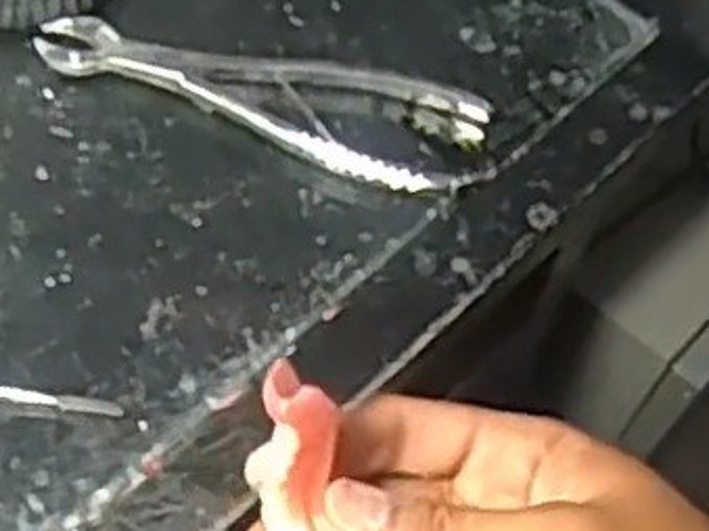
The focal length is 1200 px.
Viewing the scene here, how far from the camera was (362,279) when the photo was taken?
47.9 centimetres

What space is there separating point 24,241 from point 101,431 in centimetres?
8.8

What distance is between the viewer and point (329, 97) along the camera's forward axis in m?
0.52

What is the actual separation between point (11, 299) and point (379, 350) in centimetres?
14.4

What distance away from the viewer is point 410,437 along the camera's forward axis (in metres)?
0.35

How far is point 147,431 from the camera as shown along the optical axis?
0.44 metres

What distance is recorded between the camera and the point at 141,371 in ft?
1.47

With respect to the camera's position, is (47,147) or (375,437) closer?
(375,437)

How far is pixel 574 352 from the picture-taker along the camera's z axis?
0.67 m

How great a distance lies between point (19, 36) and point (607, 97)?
259 millimetres

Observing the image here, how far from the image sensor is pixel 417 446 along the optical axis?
34.8cm

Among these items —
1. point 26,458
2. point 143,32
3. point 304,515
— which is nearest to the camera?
point 304,515

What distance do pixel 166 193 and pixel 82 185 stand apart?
0.04 metres

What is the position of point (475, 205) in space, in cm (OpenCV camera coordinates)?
(4.9, -2.5, 49.7)

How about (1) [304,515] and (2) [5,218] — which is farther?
(2) [5,218]

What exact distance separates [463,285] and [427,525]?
0.17 meters

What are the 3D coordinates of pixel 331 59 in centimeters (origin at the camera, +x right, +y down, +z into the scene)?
(-1.0, -8.9, 51.8)

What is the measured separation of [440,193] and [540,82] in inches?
3.04

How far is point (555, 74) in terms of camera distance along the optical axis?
0.53m

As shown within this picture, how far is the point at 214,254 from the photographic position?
1.562 ft

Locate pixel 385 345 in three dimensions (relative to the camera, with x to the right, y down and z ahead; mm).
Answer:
(12, 31, 464)

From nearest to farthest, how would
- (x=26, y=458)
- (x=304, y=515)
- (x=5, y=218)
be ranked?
(x=304, y=515)
(x=26, y=458)
(x=5, y=218)

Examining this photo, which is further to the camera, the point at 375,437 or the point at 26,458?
the point at 26,458
